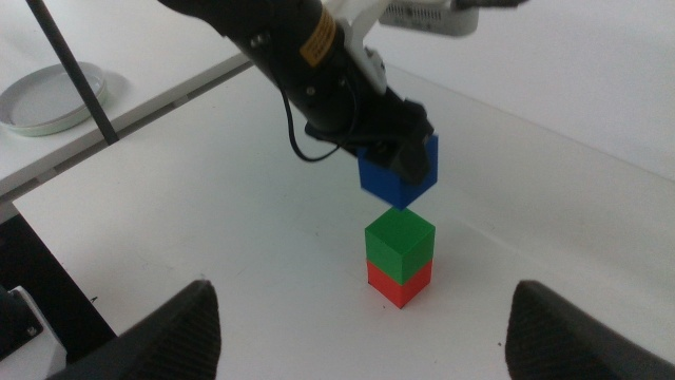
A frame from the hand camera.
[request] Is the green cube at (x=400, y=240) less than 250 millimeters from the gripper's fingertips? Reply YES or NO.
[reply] NO
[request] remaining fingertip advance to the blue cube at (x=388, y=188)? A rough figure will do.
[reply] Approx. 27 centimeters.
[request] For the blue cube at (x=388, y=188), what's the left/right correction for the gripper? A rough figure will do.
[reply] 4 centimeters to the right, approximately.
